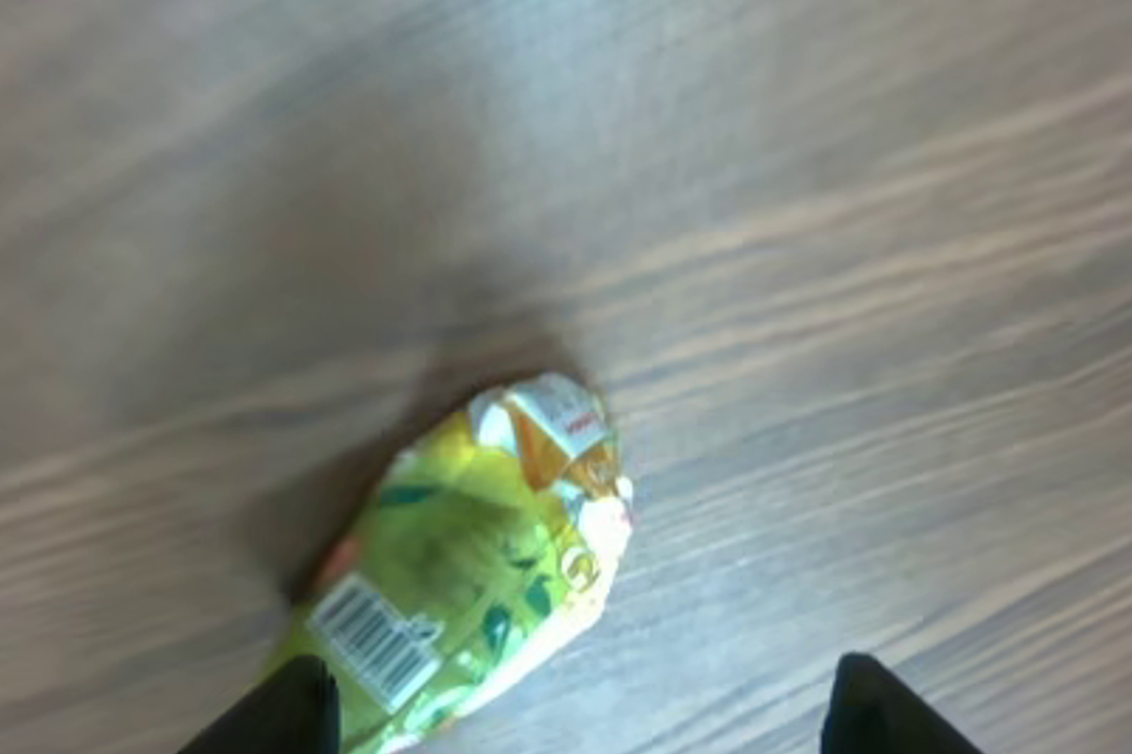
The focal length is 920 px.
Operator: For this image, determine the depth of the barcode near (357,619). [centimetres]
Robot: Roughly 26 cm from the viewpoint.
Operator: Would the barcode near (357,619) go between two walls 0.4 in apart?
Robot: No.
